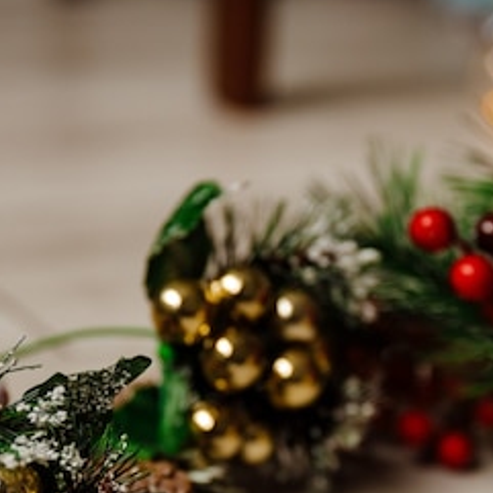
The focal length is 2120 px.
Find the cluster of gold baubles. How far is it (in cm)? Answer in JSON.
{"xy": [244, 354], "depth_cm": 68.0}
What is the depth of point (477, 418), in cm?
77.6
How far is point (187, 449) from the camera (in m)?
0.69
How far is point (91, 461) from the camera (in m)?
0.59
